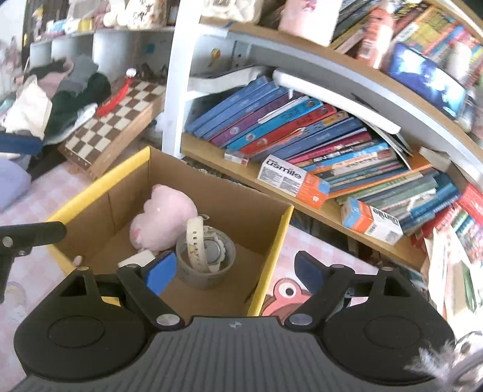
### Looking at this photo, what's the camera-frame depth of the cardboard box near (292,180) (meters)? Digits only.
0.429

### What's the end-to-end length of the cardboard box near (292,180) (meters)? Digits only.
0.146

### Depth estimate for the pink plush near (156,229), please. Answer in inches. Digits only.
11.5

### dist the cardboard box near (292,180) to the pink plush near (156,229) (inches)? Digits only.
10.6

